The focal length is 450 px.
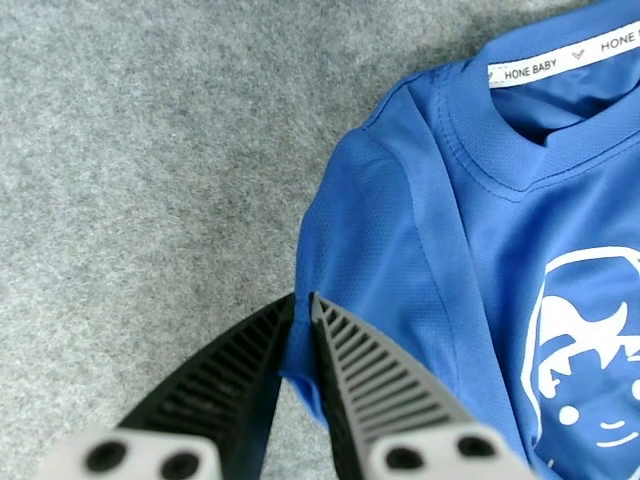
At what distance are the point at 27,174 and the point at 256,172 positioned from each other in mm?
99

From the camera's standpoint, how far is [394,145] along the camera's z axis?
183 mm

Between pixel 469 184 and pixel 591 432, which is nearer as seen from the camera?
pixel 469 184

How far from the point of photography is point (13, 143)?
7.72 inches

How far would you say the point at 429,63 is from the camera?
20.4 cm

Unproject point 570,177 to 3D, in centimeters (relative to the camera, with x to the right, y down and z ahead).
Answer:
(11.1, -2.8, 20.1)

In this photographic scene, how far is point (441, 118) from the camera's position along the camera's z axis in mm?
192

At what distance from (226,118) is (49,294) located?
0.114 meters

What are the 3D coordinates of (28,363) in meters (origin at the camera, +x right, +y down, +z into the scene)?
(-0.136, 0.057, 0.211)

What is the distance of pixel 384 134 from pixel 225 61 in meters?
0.077

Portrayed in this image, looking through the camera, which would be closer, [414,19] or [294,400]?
[414,19]

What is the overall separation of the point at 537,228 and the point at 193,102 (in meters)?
0.162

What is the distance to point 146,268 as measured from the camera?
208mm

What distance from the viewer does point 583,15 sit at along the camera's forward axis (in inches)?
7.64

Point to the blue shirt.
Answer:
(470, 251)

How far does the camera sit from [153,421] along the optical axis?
82 mm

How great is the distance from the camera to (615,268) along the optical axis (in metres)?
0.207
